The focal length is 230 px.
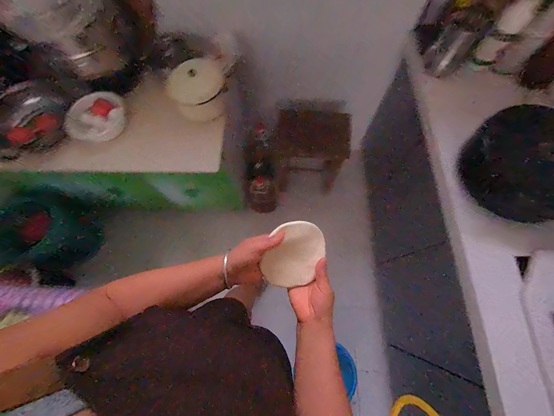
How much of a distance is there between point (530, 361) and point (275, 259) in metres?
0.66

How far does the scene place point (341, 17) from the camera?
903 millimetres

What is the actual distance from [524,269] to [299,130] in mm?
913

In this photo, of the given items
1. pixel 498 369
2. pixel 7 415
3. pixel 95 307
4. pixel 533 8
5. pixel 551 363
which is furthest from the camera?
pixel 533 8

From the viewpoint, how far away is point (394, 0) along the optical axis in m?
0.85

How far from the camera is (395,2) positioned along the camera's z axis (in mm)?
851

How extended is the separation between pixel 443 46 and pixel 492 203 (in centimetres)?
53.5

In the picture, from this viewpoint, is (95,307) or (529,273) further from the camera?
(529,273)

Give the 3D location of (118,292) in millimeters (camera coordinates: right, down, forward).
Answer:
(-251, 135, 371)

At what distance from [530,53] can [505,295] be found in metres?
0.76

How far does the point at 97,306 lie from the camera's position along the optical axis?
35.3cm

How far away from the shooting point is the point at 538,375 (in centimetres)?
52.2

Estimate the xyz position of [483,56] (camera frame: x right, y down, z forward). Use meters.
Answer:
(0.676, -0.496, 0.764)

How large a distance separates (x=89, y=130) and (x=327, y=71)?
0.97m

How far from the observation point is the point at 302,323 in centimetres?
40.6

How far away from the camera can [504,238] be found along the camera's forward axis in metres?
0.65

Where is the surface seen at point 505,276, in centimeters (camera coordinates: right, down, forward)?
(61.0, 18.2, 62.3)

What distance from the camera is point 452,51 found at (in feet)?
2.52

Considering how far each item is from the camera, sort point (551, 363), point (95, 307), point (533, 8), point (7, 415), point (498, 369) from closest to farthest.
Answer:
point (7, 415) < point (95, 307) < point (551, 363) < point (498, 369) < point (533, 8)

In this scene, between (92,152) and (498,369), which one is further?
(92,152)

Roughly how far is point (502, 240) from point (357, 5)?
3.069ft

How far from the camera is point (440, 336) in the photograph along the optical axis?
817mm

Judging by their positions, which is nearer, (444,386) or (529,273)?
(529,273)
